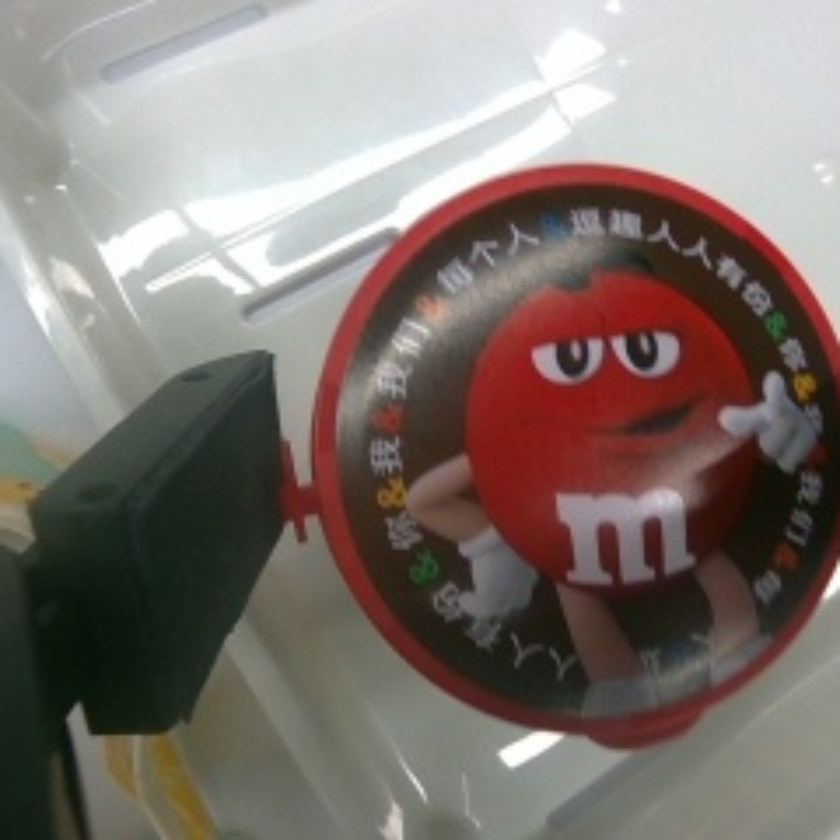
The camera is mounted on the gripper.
A person stands in front of the camera, facing it. Which of their hands, right or left, is nearer to the red cartoon lid? left
Stitching this image onto the right end of a panorama, would the red cartoon lid sit nearer the stitch line than the far edge? no
